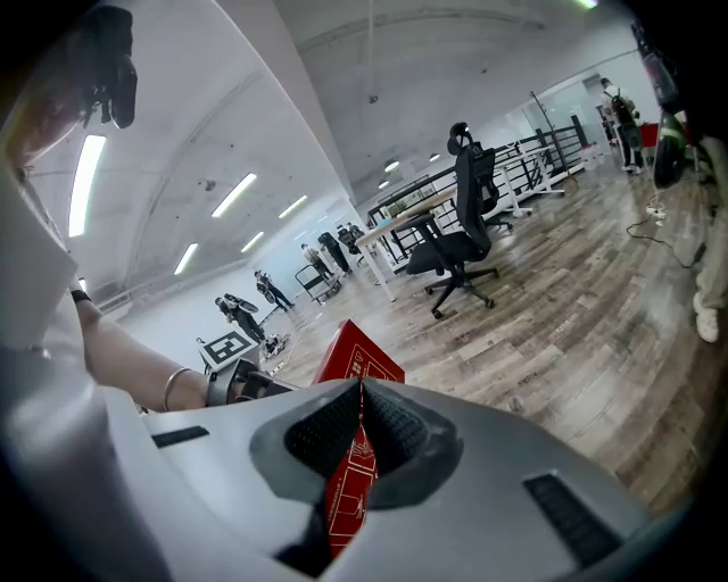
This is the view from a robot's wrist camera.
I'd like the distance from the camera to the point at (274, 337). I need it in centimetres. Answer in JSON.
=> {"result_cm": 299.2}
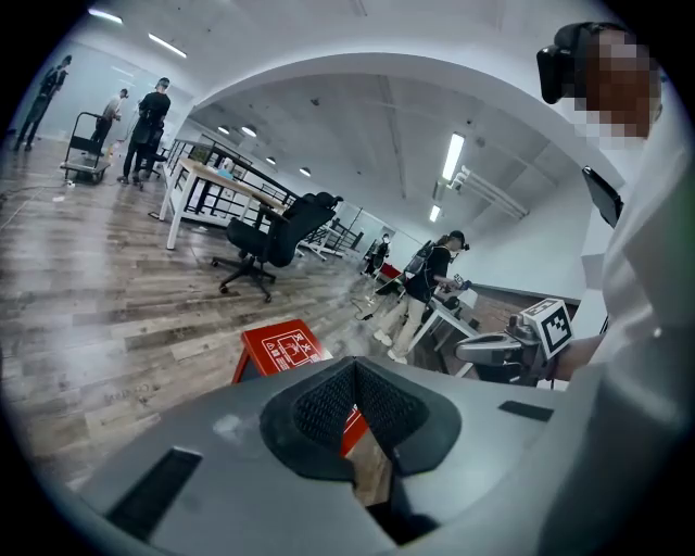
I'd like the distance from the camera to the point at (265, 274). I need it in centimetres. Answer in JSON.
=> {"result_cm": 154.4}
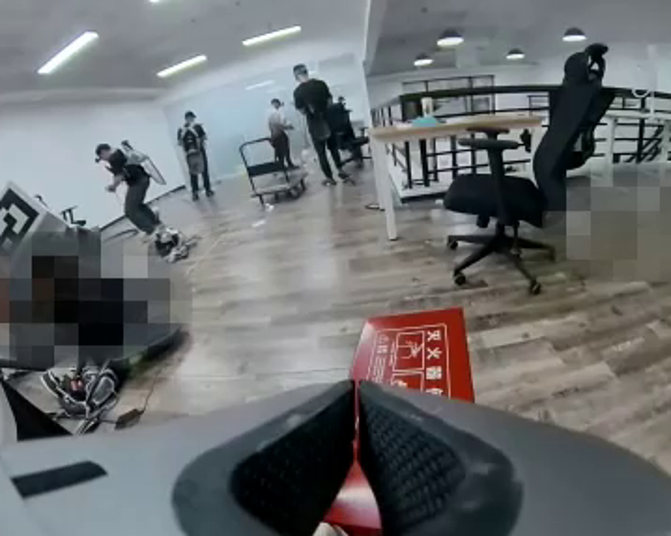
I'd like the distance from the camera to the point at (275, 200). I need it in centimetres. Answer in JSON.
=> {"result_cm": 372.6}
